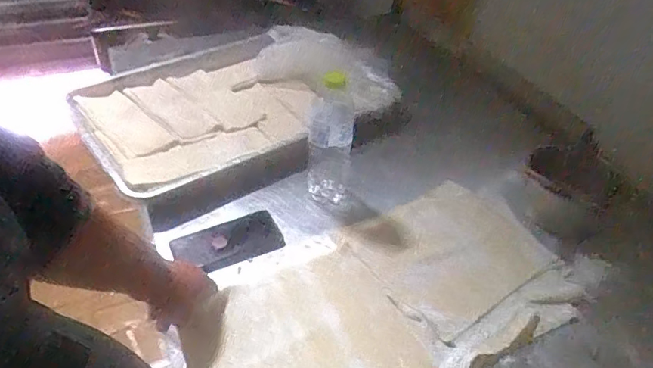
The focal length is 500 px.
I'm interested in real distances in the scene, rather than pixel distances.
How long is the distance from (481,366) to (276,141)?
527 millimetres

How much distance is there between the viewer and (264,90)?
3.720 ft

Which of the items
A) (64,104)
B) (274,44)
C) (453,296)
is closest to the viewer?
(453,296)

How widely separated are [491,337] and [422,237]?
0.193 metres

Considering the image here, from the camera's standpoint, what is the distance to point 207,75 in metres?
1.204

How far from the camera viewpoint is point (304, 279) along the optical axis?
74.5cm

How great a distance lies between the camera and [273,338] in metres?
0.660

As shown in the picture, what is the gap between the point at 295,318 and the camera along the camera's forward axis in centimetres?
68.8

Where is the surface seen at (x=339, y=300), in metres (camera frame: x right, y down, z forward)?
(0.019, 0.166, 0.720)

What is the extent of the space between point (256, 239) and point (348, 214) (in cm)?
16.2

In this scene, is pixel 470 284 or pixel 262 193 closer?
pixel 470 284

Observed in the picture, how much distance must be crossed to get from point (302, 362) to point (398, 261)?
228 mm

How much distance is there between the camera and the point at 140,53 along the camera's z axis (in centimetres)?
129.4

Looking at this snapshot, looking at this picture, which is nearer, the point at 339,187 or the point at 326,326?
the point at 326,326

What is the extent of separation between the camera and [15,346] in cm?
30.8

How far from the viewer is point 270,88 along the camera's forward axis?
3.703 feet

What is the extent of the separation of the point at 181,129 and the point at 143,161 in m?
0.104

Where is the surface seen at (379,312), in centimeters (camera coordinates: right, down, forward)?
(7.3, 17.9, 70.4)

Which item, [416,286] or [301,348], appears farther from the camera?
[416,286]

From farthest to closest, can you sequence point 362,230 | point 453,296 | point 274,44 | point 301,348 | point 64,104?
point 274,44 → point 64,104 → point 362,230 → point 453,296 → point 301,348

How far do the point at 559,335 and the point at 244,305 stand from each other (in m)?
0.438

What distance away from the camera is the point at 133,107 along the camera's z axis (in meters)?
1.008

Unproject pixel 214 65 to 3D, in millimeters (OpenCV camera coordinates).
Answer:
(-271, -286, 1216)
